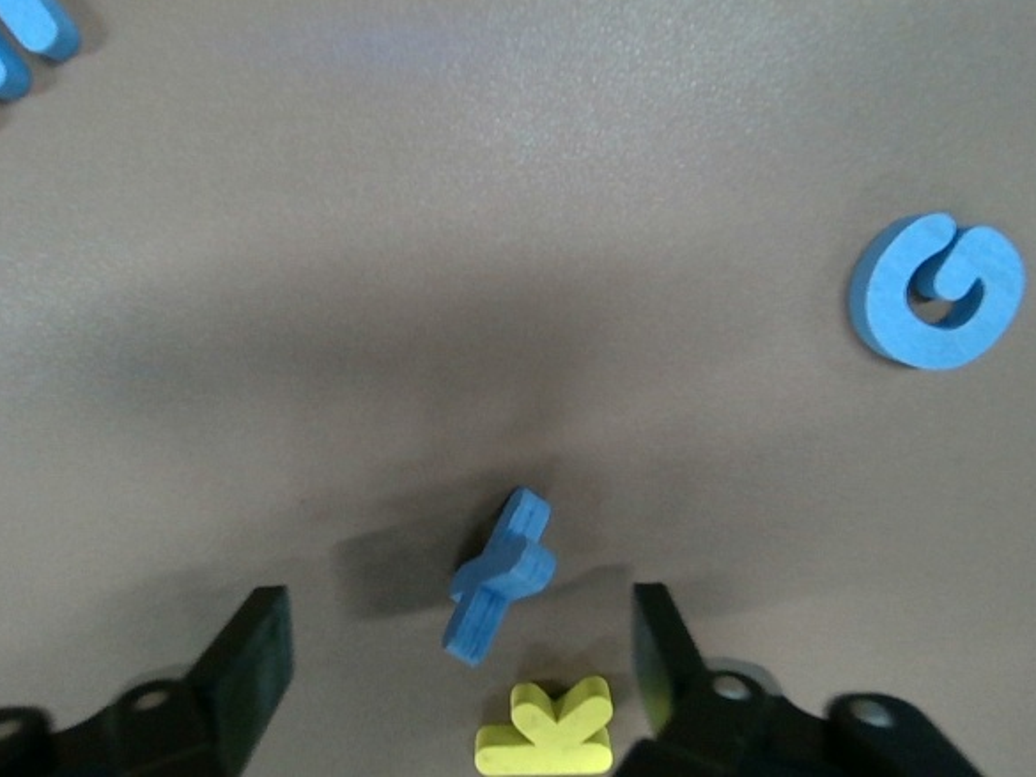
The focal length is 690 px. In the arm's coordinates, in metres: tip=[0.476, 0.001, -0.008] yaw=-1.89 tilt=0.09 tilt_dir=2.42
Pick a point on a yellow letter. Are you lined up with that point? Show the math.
Yellow letter: at (548, 728)
Spot straight below the gripper: (462, 604)
Error right in the image ~ 0.020 m
Error up in the image ~ -0.026 m
Image right, in the arm's axes = (cos(yaw), sin(yaw)) = (cos(-1.89), sin(-1.89)) = (-0.314, -0.949)
Image up, in the arm's axes = (-sin(yaw), cos(yaw)) = (0.949, -0.314)
Move = error right * image right + error up * image up = 0.020 * (-0.314, -0.949) + (-0.026) * (0.949, -0.314) = (-0.031, -0.011) m
Goal = tip + move = (0.476, 0.001) + (-0.031, -0.011) = (0.445, -0.010) m
Distance to move = sqrt((-0.031)**2 + (-0.011)**2) = 0.033 m
Lined up (within 0.02 m)? 0.033 >= 0.02, so no
